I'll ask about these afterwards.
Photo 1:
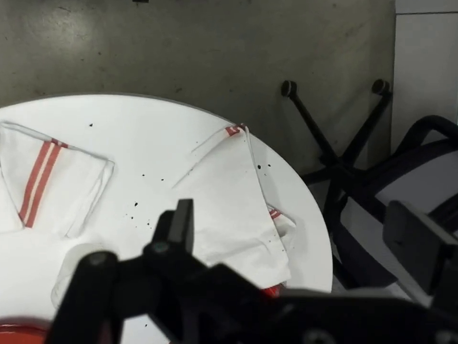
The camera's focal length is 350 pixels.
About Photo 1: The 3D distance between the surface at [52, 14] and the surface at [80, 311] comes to 121.9 cm.
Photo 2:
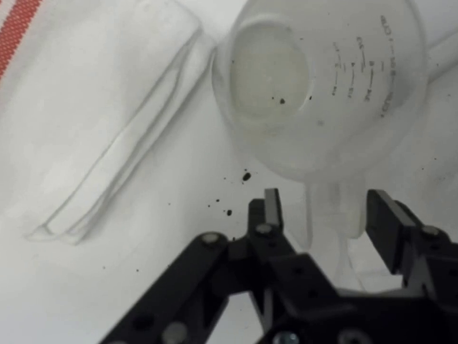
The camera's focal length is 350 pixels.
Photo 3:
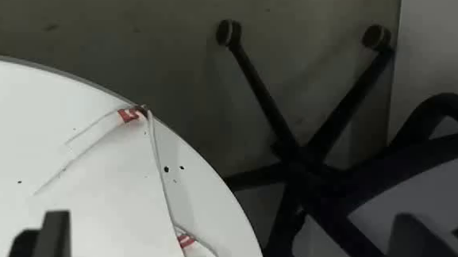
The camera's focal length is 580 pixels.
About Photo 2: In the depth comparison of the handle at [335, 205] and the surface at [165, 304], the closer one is the surface at [165, 304].
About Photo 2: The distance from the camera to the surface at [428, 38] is 21.6 cm.
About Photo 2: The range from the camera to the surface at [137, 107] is 18.8 cm.
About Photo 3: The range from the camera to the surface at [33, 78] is 56.1 cm.
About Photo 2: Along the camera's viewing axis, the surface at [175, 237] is 22.3 cm out.
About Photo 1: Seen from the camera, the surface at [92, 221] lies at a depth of 55.2 cm.
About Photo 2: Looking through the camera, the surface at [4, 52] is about 17.9 cm away.
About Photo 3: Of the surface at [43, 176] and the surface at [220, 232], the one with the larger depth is the surface at [220, 232].
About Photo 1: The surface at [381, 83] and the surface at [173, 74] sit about 83.5 cm from each other.
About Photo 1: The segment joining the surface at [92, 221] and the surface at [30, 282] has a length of 14.6 cm.
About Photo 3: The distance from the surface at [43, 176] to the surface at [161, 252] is 16.2 cm.
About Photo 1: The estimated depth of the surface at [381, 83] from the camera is 142.7 cm.
